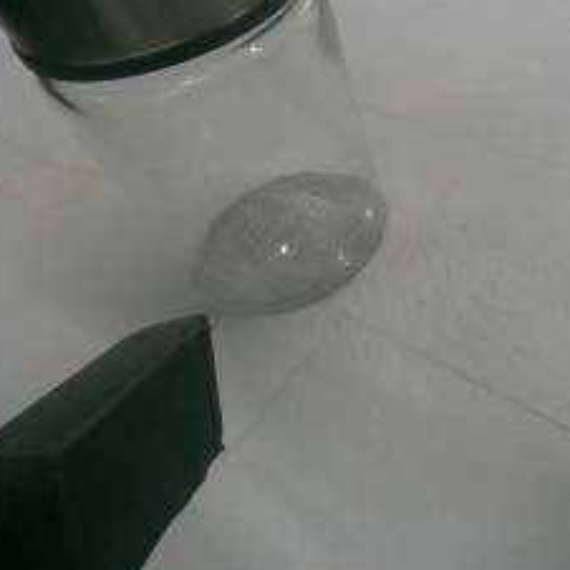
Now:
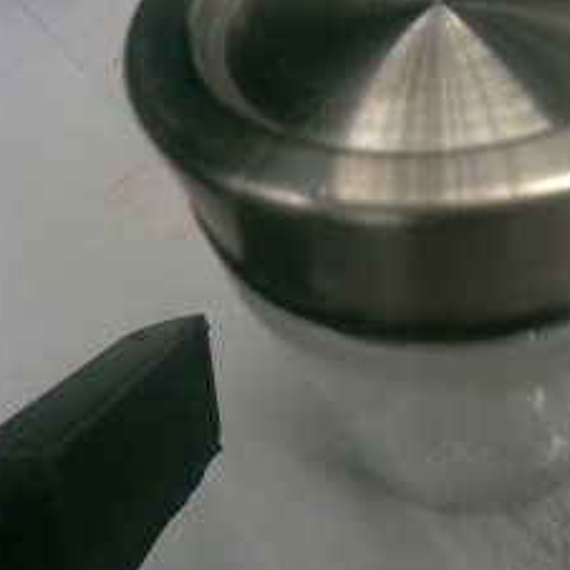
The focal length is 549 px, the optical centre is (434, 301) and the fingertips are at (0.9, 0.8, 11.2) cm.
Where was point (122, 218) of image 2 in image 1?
[9, 207]
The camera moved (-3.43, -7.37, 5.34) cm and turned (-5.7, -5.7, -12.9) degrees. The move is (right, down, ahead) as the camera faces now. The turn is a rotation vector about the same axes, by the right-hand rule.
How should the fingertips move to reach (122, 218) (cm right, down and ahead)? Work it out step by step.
In image 1: (9, 207)
Lens distortion: small
Corrected for the turn = (9, 207) rotated by (5.7, 5.7, 12.9) degrees = (115, 74)
Disparity in y = 74 - 218 = -144 px
Pixels from centre = 74 - 301 = -227 px
Depth = (focal length * move down - pixels from centre * move ahead) / disparity = (549 * (-7.37) - (-227) * 5.34) / (-144) = (-4046.13 - (-1212.18)) / (-144) = -2833.95 / (-144) = 19.7 cm
Right of the camera = (x - centre x) * depth / focal length = (122 - 434) * 19.7 / 549 = -11.2 cm
Down from the camera = (y - centre y) * depth / focal length = (218 - 301) * 19.7 / 549 = -3.0 cm
From the fingertips = (right, down, depth) - fingertips = (-11.2, -3.0, 19.7) - (0.9, 0.8, 11.2) = (-12.1, -3.8, 8.5) cm
Between the fingers? no
